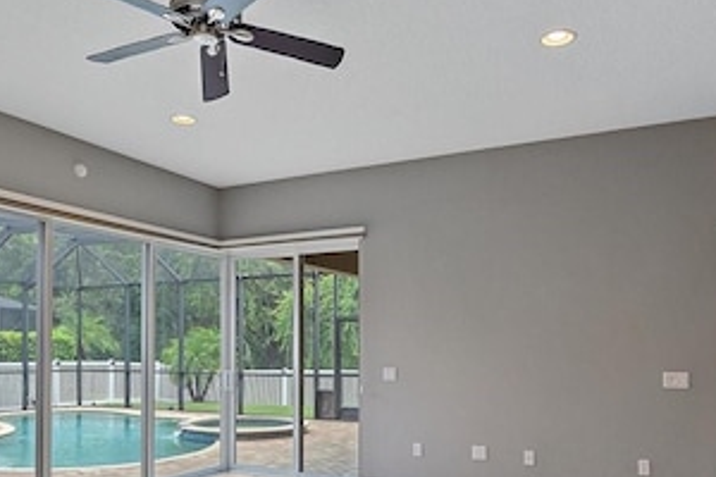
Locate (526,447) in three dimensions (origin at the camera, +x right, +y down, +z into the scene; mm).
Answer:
(1327, 1660, 4821)

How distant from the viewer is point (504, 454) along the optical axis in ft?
16.1

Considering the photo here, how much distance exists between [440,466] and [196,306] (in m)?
2.90

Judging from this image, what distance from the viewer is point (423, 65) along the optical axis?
3.86 meters

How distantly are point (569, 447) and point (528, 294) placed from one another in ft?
4.01

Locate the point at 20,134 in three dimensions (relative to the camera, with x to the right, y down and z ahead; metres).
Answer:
(-2.42, -0.71, 4.71)

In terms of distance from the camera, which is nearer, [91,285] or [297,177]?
[91,285]

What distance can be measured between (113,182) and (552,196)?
11.8 ft

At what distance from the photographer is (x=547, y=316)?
16.2 ft

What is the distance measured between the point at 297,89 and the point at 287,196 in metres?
2.24

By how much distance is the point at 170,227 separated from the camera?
6.00 metres

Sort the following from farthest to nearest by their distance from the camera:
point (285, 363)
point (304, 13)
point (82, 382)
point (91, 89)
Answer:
point (285, 363)
point (82, 382)
point (91, 89)
point (304, 13)

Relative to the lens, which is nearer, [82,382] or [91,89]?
[91,89]

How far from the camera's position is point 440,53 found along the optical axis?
370cm

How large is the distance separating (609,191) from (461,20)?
218cm

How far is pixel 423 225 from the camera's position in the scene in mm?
5583

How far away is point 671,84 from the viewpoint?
13.5 feet

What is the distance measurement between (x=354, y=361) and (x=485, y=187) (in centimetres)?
208

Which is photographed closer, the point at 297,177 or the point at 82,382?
the point at 82,382

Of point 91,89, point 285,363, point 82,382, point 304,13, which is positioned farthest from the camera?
point 285,363

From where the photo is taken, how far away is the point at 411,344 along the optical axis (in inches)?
215

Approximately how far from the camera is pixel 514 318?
5061mm

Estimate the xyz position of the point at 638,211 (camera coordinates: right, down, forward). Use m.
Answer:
(2.05, -0.17, 4.76)
